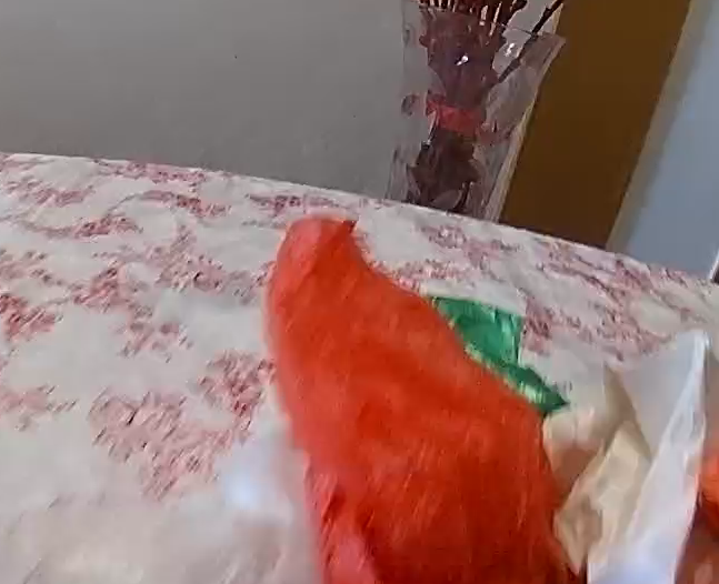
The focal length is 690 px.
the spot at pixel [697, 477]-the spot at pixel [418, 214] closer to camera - The spot at pixel [697, 477]
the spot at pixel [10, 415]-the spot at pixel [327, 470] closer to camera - The spot at pixel [327, 470]
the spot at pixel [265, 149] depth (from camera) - 35.1 inches
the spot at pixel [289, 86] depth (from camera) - 33.6 inches
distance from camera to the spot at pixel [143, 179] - 17.4 inches
